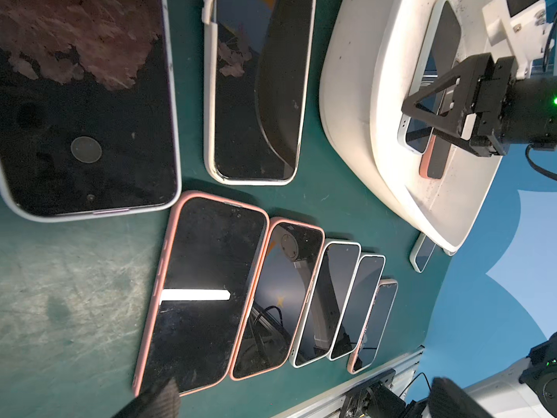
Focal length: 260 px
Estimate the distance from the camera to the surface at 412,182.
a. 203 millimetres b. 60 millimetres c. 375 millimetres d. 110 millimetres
c. 375 millimetres
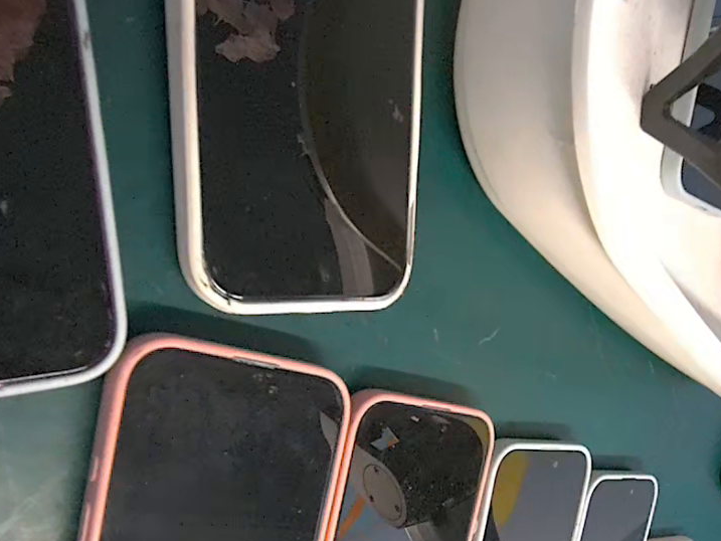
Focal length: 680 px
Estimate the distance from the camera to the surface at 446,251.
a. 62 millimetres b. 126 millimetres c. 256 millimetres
c. 256 millimetres
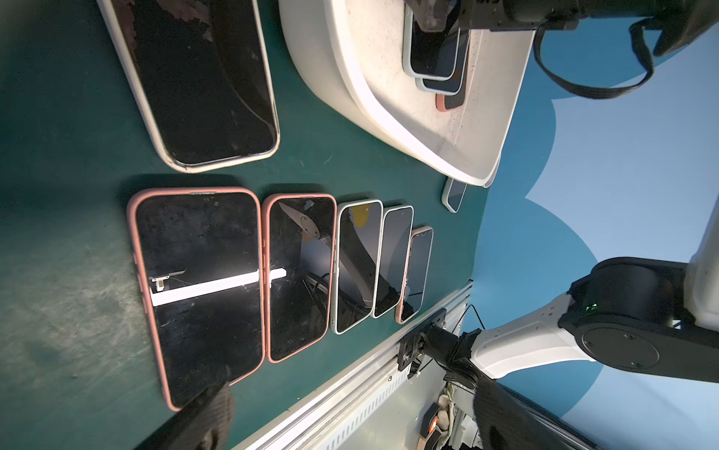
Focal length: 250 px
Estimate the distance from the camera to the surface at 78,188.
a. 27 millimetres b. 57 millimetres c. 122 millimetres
c. 122 millimetres
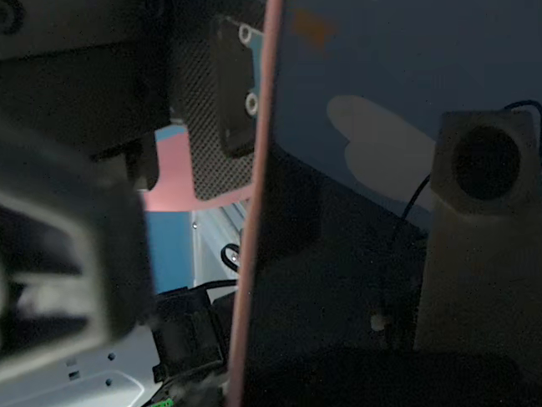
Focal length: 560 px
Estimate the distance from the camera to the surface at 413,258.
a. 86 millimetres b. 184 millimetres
a. 86 millimetres
